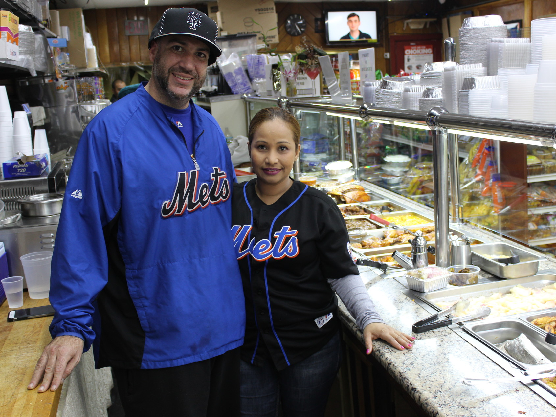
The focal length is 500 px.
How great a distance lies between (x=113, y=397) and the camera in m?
3.39

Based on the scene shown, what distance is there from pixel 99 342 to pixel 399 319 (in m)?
1.03

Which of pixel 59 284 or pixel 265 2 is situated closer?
pixel 59 284

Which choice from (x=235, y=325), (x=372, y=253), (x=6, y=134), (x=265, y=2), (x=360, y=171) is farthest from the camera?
(x=265, y=2)

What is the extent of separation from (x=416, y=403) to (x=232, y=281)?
70 cm

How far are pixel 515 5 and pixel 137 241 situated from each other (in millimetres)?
10541

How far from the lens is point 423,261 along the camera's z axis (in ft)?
7.15

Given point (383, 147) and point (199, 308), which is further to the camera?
point (383, 147)

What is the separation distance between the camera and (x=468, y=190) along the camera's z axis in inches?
143

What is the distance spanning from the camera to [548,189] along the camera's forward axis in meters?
3.88

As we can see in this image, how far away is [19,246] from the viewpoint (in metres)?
2.31

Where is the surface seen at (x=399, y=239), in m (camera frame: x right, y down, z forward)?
(0.66, 0.17, 2.69)

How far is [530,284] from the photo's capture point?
6.58ft

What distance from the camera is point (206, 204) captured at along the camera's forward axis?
1.68m

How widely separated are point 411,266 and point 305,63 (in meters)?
2.41

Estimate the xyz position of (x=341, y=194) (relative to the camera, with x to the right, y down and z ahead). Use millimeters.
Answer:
(458, -101, 3577)

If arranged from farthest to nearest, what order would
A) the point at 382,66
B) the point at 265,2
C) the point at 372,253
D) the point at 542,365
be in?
the point at 382,66 > the point at 265,2 > the point at 372,253 > the point at 542,365

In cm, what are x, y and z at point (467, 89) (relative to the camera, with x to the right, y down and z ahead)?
(72, -45, 189)

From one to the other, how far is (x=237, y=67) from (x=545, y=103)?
4.10 metres

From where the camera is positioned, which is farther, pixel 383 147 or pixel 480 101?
pixel 383 147

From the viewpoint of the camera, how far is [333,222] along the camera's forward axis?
174 cm

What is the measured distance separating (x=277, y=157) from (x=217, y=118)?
11.5 feet

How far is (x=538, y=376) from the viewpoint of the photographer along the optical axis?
4.45 ft
